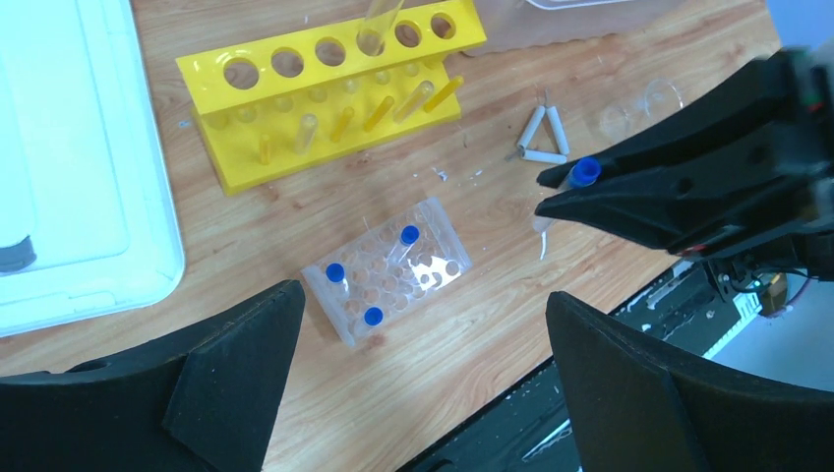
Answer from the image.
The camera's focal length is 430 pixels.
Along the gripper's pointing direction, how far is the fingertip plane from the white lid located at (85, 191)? ~145 mm
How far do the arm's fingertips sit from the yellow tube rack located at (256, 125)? ~273 mm
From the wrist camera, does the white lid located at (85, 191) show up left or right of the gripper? left
